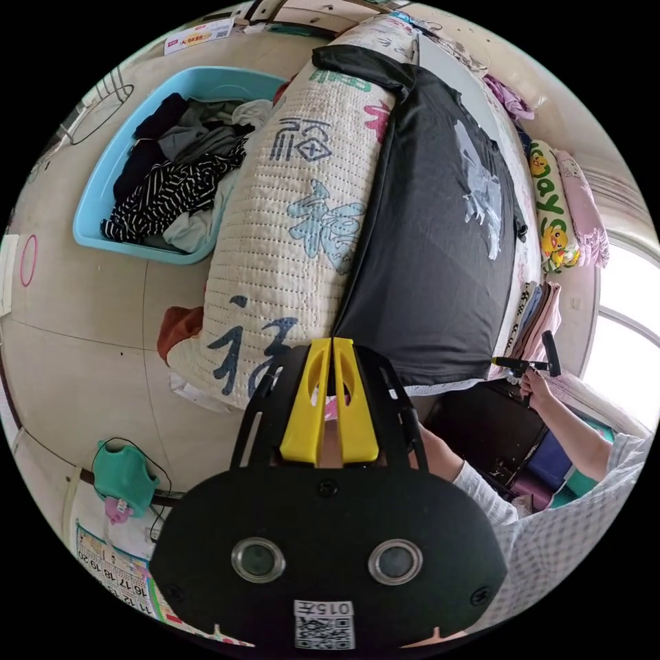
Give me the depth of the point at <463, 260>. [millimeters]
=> Its depth is about 247 mm.
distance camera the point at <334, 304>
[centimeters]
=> It's roughly 19.2 cm from the lens.
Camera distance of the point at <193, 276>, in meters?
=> 0.480 m, roughly.
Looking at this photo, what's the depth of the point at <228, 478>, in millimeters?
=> Depth: 45 mm.
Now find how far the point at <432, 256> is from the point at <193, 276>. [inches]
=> Around 24.2 in, point to point.
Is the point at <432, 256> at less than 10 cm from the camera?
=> nope
